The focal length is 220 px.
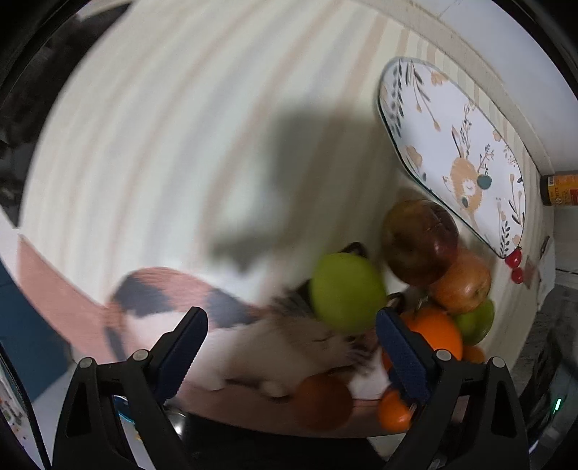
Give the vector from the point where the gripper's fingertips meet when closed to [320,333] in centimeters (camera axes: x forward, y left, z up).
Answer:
(3.3, -2.4, -3.4)

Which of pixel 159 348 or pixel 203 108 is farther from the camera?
pixel 203 108

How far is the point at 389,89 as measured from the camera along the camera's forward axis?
14.0 centimetres

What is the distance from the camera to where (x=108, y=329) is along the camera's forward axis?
14.2 centimetres

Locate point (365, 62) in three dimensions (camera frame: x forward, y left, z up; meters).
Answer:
(0.145, -0.070, 0.172)

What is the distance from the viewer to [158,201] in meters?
0.139

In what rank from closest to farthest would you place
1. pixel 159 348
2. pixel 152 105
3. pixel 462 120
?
1. pixel 159 348
2. pixel 152 105
3. pixel 462 120

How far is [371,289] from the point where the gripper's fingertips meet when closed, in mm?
56

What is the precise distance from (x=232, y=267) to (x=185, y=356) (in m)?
0.078

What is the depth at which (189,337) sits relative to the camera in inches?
3.39

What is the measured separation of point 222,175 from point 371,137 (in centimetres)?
11.8

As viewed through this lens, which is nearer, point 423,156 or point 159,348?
point 159,348

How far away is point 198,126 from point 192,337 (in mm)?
141

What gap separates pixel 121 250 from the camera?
13.9 centimetres

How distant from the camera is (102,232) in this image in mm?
134

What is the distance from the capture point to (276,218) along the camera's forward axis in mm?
151

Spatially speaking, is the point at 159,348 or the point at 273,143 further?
the point at 273,143

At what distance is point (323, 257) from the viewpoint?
0.154m

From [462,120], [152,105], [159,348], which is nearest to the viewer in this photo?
[159,348]

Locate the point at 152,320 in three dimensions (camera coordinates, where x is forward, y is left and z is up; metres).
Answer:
(0.147, 0.111, -0.061)

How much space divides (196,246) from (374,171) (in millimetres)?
143

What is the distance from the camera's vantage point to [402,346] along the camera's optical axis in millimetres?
78

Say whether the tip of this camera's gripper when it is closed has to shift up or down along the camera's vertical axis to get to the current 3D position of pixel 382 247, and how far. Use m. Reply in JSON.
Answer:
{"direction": "up", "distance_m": 0.034}

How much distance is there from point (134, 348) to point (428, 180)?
0.955 ft

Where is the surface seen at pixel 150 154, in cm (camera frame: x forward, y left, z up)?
(13.5, 10.7, 7.0)

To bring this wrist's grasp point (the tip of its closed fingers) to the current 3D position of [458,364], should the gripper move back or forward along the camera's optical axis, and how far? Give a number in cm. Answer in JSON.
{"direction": "back", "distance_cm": 7.7}

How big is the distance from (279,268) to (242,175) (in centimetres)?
7.0
